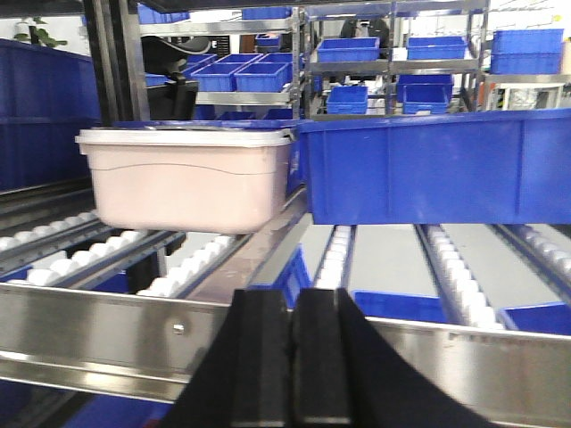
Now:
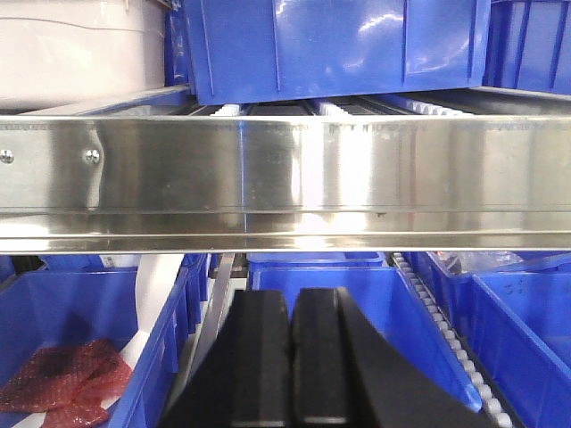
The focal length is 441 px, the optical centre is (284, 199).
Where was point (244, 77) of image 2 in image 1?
[357, 202]
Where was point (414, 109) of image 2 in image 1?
[528, 236]
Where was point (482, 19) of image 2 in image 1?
out of view
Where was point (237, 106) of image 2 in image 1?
[349, 227]
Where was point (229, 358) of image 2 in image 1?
on the gripper
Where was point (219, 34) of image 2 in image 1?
[337, 166]
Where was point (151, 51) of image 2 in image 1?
[279, 184]
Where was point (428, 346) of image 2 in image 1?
out of view
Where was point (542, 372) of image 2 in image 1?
out of view
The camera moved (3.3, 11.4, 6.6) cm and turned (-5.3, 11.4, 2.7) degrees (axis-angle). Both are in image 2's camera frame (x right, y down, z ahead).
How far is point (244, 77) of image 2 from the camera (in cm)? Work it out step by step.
Match in image 1: (357, 202)
Lens distortion: small
Corrected for the turn = (357, 202) rotated by (5.3, -11.4, -2.7) degrees = (268, 160)
Disparity in y = 160 - 77 = 83 px
Pixels from centre = 160 - 199 = -39 px
Depth = (focal length * move down - pixels from centre * move ahead) / disparity = (441 * 11.4 - (-39) * 6.6) / 83 = (5027.4 - (-257.4)) / 83 = 5284.8 / 83 = 63.7 cm
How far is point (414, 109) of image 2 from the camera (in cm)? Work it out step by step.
Match in image 1: (528, 236)
Lens distortion: small
Corrected for the turn = (528, 236) rotated by (5.3, -11.4, -2.7) degrees = (423, 185)
Disparity in y = 185 - 109 = 76 px
Pixels from centre = 185 - 199 = -14 px
Depth = (focal length * move down - pixels from centre * move ahead) / disparity = (441 * 11.4 - (-14) * 6.6) / 76 = (5027.4 - (-92.4)) / 76 = 5119.8 / 76 = 67.4 cm
